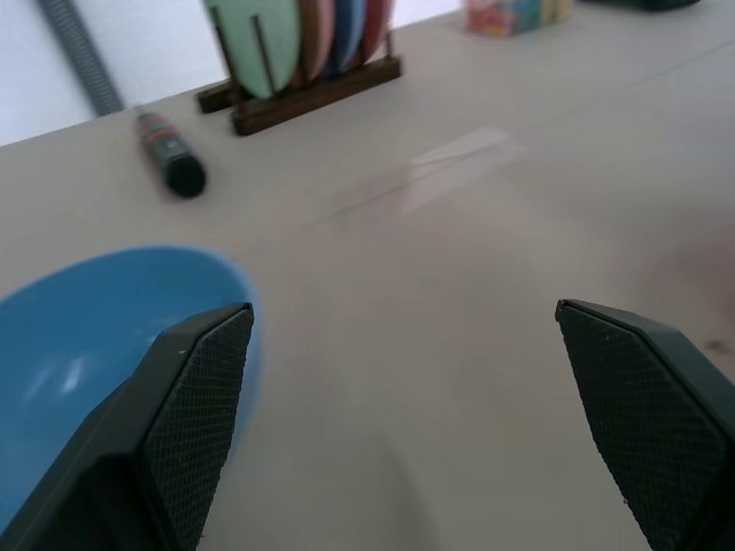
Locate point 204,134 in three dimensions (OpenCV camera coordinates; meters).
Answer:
(-0.178, -0.159, 0.497)

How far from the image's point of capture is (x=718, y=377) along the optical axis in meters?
0.07

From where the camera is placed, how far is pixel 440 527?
0.15 meters

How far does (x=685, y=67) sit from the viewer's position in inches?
17.37

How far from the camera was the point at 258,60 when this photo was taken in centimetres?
47.9

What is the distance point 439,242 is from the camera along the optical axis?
0.936 ft

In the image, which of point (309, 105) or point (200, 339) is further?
point (309, 105)

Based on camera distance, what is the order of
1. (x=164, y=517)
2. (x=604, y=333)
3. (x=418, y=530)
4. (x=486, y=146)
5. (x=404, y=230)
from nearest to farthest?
(x=164, y=517)
(x=604, y=333)
(x=418, y=530)
(x=404, y=230)
(x=486, y=146)

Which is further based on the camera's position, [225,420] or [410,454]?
[410,454]

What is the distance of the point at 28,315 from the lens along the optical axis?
22.1 centimetres

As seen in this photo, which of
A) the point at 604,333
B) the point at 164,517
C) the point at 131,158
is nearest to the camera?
the point at 164,517

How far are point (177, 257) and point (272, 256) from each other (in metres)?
0.08

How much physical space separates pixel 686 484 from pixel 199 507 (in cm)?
7.3

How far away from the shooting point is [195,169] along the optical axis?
1.268 feet

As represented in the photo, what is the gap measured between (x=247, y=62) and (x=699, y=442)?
54.1cm

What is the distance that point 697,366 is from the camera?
67 millimetres

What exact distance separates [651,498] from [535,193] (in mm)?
268

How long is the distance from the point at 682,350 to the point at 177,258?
0.712 ft

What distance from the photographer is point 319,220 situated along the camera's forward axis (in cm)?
32.9

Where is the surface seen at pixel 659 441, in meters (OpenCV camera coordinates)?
(0.045, 0.025, 0.068)

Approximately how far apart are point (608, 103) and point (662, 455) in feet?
1.38

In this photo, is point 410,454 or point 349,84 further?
point 349,84

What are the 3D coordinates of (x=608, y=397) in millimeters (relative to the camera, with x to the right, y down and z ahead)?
(44, 22, 83)
